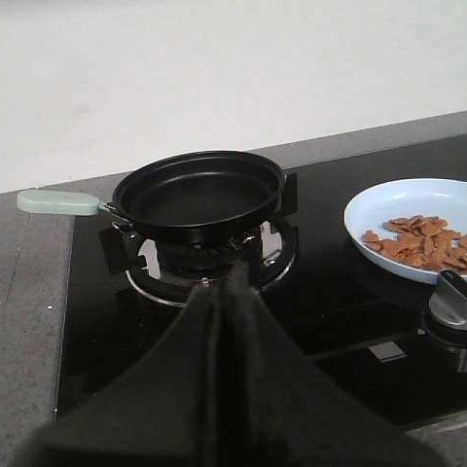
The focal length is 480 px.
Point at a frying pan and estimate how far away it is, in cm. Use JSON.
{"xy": [207, 197], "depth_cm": 49.8}
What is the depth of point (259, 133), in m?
0.75
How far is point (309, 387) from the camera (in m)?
0.07
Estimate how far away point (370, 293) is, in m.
0.43
